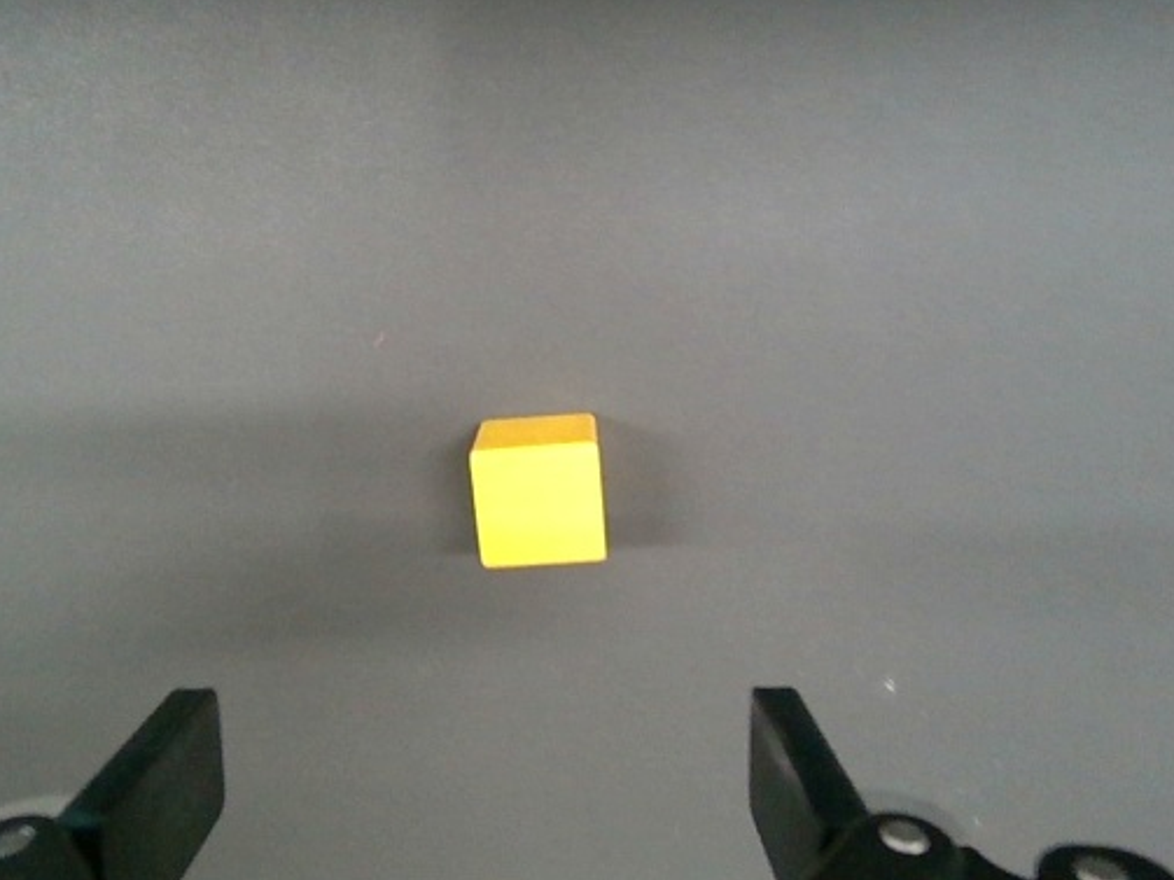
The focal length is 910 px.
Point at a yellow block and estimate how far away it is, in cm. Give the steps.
Location: (533, 465)
Endpoints: (532, 419), (542, 563)
Span in the image = √((542 − 532)² + (563 − 419)²) = 144 px
Actual span ≈ 6.1 cm
Distance from the camera = focal length × actual span ÷ span in the image = 910 × 6.1 ÷ 144 = 38.5 cm
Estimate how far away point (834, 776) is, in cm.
12.1
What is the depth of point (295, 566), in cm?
41.9
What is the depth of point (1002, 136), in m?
0.370
